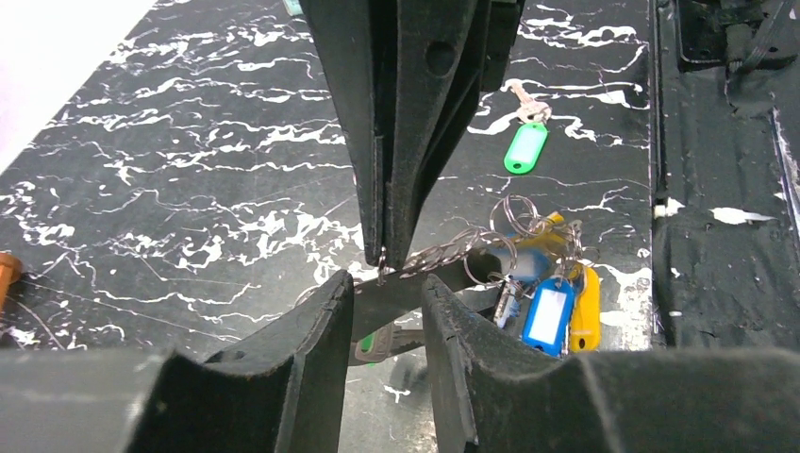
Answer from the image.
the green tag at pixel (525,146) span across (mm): 23
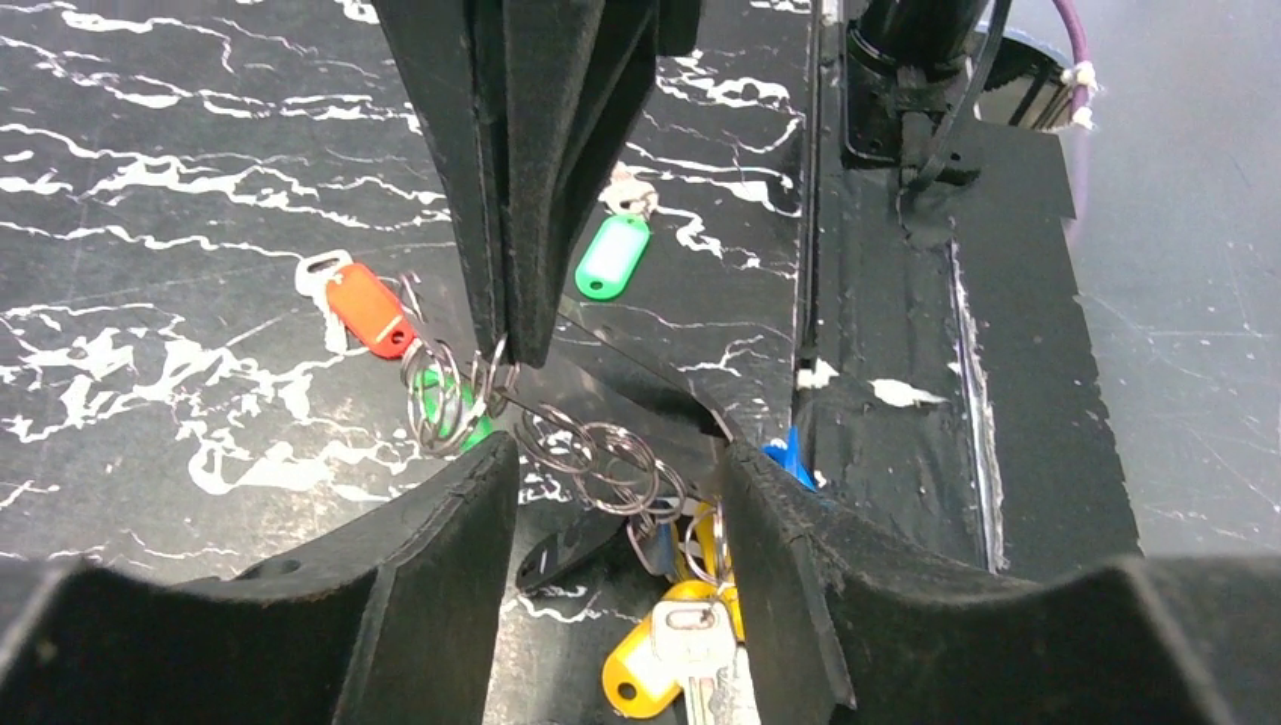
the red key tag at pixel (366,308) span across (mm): 22
